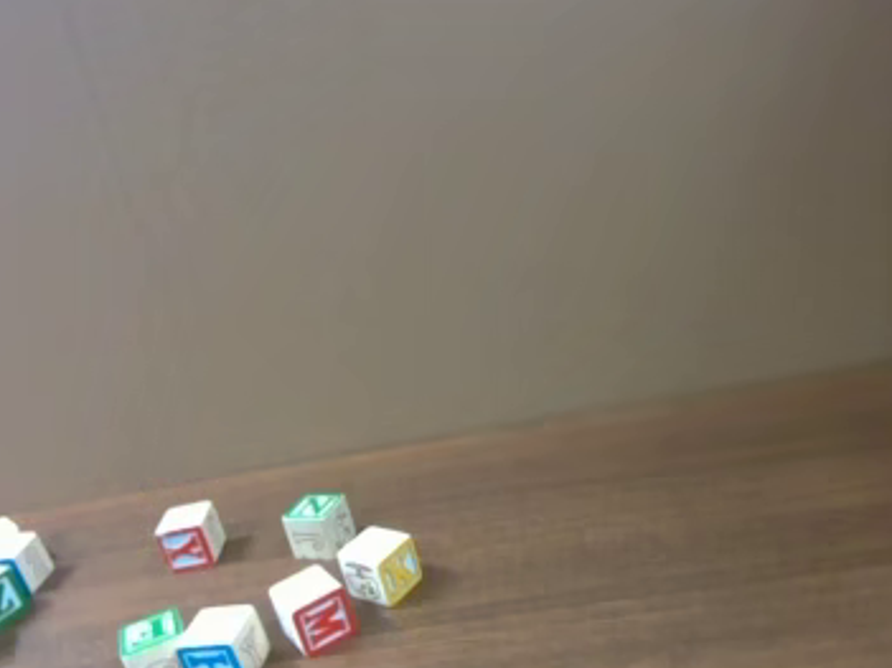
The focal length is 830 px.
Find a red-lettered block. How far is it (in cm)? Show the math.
Pixel: (316, 610)
Edges: (296, 574), (332, 646)
Size in the image = √((332 − 296)² + (646 − 574)²) = 80 px
Real size ≈ 4.2 cm
Depth = focal length × real size / size in the image = 830 × 4.2 / 80 = 43.6 cm
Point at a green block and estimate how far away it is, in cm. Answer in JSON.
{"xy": [146, 633], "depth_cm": 40.8}
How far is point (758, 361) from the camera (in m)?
0.630
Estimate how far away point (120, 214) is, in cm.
55.9
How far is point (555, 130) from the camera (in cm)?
55.3
